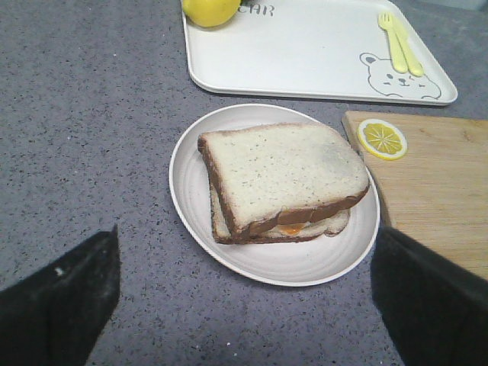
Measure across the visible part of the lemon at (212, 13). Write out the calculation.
Real size ≈ 6.5 cm
Endpoints: (185, 13), (234, 13)
Size in the image = 234 − 185 = 49 px
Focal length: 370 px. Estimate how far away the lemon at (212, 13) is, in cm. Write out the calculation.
Distance = focal length × real size / size in the image = 370 × 6.5 / 49 = 49.1 cm
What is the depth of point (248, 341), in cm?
27.9
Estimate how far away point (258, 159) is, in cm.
32.7
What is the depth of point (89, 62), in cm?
42.1
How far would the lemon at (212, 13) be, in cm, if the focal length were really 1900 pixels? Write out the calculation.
Distance = focal length × real size / size in the image = 1900 × 6.5 / 49 = 252.0 cm
